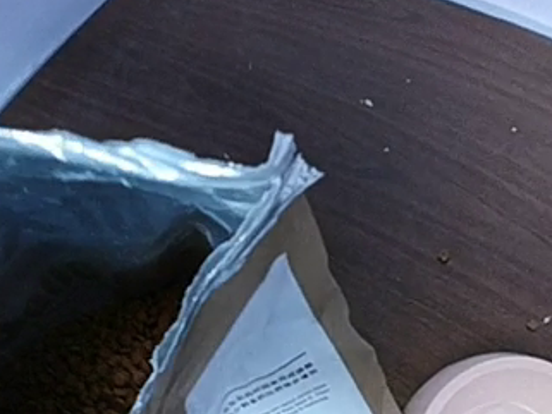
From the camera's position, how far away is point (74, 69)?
61.7cm

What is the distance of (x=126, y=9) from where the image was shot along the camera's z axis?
0.66m

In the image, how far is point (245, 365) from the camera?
0.19 meters

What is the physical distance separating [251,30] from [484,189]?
0.972 ft

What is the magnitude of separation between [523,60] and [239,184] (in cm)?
50.6

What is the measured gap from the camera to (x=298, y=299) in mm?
191

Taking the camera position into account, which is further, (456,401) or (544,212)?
(544,212)

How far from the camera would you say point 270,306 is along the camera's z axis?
183 millimetres

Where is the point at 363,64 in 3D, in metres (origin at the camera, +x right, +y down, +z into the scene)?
(0.088, -0.141, 0.565)

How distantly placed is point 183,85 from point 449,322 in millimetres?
346

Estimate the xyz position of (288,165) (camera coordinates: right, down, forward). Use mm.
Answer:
(3, -10, 139)

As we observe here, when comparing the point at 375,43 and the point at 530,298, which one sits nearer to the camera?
the point at 530,298

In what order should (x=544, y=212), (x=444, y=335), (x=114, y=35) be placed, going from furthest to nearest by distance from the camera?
(x=114, y=35)
(x=544, y=212)
(x=444, y=335)

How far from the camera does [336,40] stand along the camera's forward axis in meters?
0.59

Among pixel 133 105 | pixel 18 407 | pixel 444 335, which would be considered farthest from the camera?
pixel 133 105

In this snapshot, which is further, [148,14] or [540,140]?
[148,14]

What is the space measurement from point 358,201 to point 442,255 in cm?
8.4

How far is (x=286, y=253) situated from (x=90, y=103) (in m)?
0.48

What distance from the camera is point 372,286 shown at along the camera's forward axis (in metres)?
0.45

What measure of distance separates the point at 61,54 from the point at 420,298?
0.48m

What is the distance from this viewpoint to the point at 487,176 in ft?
1.60

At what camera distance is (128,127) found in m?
0.56

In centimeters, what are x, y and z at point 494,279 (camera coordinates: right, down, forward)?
(17.4, 5.5, 44.1)
